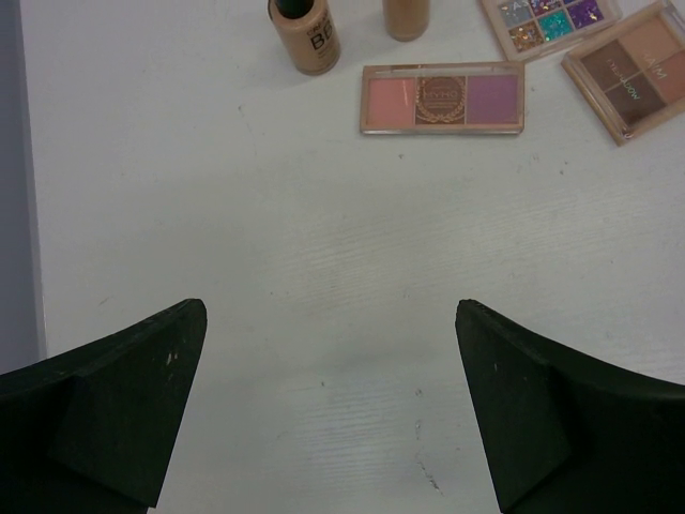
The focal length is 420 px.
**Question:** Is more or less of the brown palette at (628, 72) found on the photo's left half than on its right half?
A. less B. more
**Answer:** A

**Question:** To bring the brown palette at (628, 72) toward the tan bottle at (303, 21), should the gripper drag it rightward in the image?
A. no B. yes
**Answer:** A

**Question:** Reading the objects left to right like words in a sentence, does the tan bottle at (303, 21) come after or before the pink palette at (417, 99)?
A. after B. before
**Answer:** B

